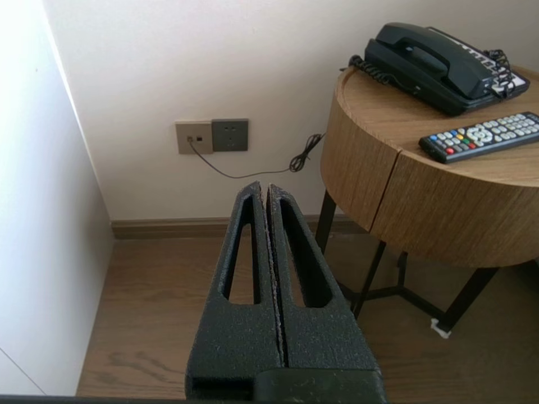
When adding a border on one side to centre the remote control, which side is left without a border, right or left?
Left.

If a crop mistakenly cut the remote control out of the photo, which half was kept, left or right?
Left.

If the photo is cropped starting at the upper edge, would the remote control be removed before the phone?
No.

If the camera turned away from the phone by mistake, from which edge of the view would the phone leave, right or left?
Right.

